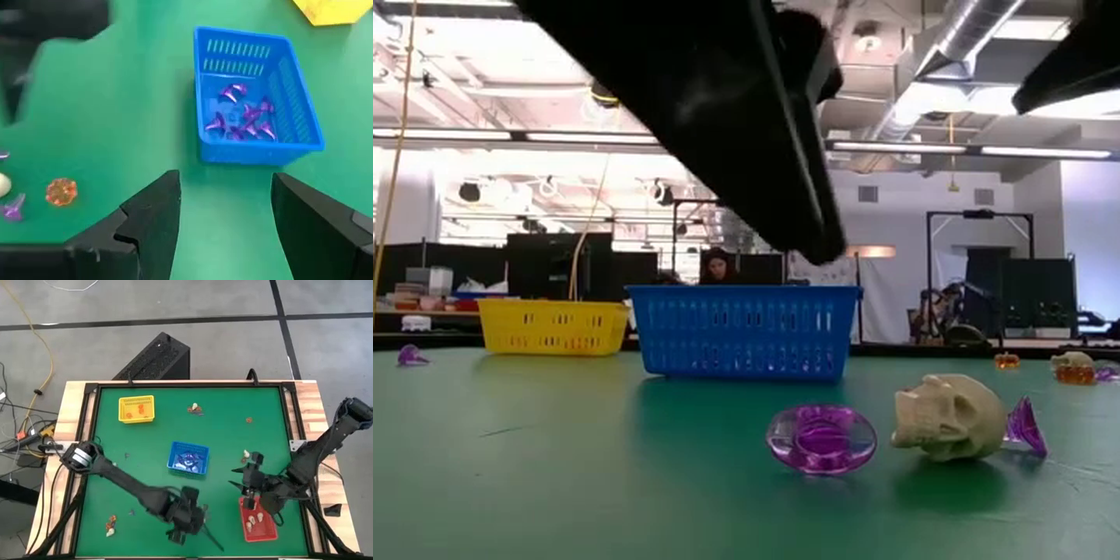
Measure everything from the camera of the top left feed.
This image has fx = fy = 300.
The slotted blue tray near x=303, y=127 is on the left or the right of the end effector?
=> Right
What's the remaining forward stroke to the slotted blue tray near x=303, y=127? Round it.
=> 0.18 m
